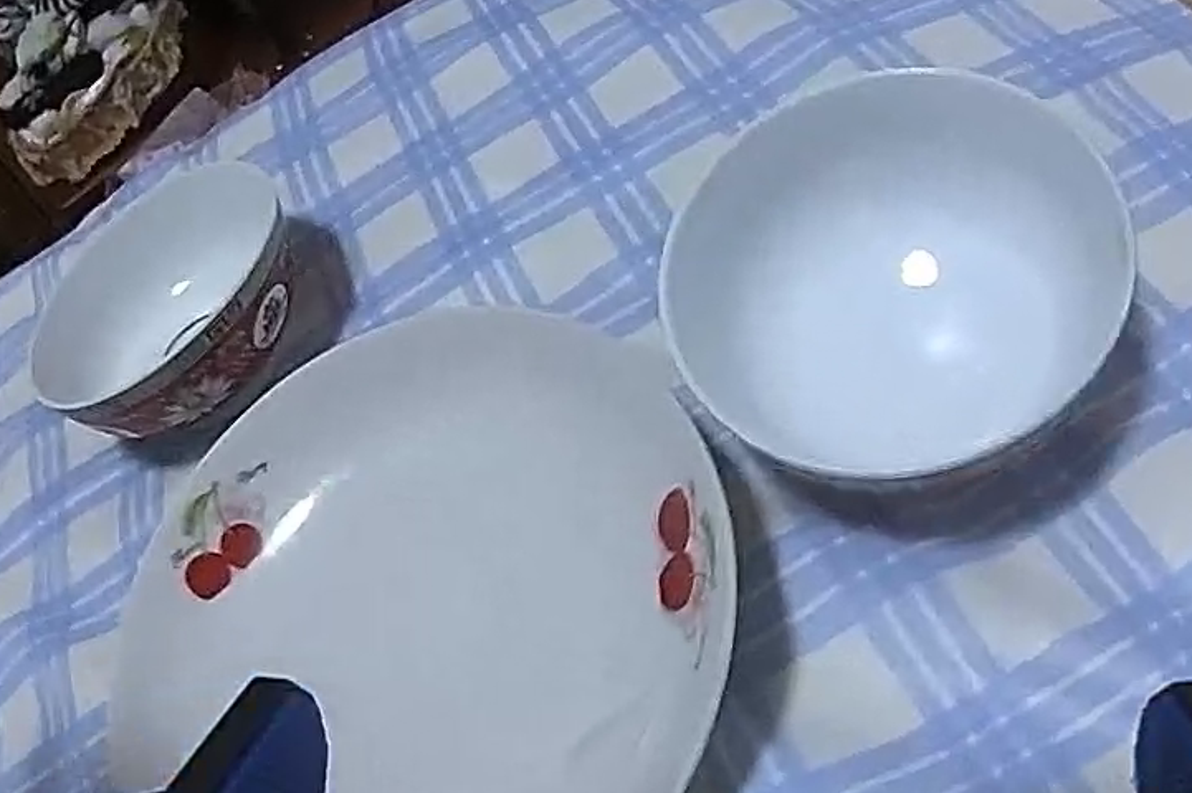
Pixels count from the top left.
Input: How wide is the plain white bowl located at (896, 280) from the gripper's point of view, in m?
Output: 0.112m or so.
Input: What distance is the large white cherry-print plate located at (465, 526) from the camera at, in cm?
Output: I'd estimate 27.1cm.
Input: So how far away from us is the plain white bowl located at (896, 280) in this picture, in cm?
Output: 26.6cm or so.
